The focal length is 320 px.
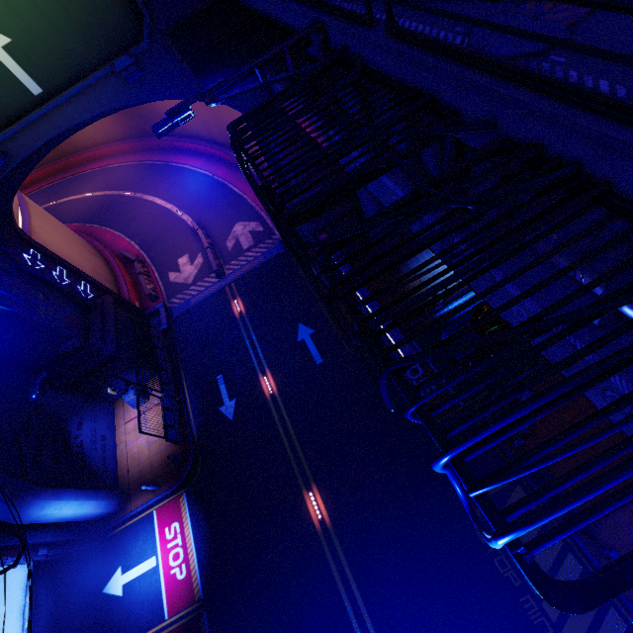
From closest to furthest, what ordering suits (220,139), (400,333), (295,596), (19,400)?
(400,333) → (295,596) → (19,400) → (220,139)

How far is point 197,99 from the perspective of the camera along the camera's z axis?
5121 mm

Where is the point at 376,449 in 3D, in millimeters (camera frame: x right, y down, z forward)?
(2634, 5855, 13930)

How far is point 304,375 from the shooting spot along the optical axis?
661 inches

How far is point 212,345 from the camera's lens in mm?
19781

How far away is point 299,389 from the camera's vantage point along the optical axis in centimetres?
1648

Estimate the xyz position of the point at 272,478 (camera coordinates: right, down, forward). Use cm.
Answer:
(-205, 754, 1475)

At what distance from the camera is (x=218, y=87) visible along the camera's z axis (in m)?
5.10

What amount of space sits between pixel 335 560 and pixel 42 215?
26785 mm

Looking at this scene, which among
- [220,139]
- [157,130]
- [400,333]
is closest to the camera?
[157,130]

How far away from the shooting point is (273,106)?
4.65m

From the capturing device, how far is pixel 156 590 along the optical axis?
14.0 metres

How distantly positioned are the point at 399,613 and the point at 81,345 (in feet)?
59.7

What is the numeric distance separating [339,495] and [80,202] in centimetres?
4179

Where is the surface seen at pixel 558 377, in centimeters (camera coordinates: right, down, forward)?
(985, 248, 1289)

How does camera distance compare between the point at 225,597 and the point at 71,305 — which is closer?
the point at 225,597

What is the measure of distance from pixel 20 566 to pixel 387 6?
68.0 feet

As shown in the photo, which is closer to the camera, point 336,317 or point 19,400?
point 336,317

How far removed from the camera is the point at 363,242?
2936 millimetres

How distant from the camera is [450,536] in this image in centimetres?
1170

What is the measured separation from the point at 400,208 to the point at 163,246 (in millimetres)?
27758

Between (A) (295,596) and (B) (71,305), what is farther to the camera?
(B) (71,305)

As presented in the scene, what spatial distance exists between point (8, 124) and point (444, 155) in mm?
11930
